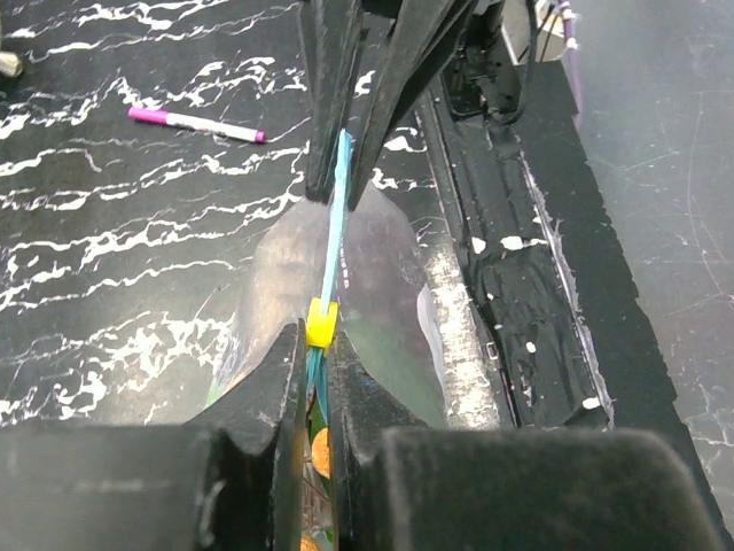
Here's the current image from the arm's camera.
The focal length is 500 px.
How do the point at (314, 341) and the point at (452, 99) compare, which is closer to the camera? point at (314, 341)
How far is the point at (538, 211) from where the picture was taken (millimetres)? 445
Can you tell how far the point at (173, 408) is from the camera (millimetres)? 386
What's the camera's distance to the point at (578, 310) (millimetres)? 410
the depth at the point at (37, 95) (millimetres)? 494
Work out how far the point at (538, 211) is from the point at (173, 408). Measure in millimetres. 349
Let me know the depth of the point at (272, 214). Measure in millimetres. 445
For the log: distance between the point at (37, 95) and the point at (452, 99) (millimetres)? 430
